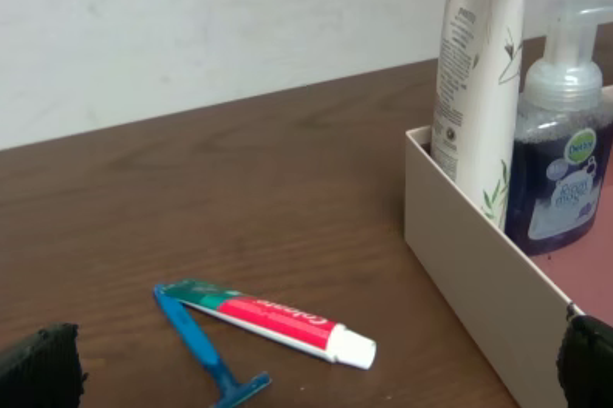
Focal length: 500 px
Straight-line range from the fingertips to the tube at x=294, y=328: 20.5 cm.
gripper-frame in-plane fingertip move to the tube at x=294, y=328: Left 0.9 cm and down 14.0 cm.
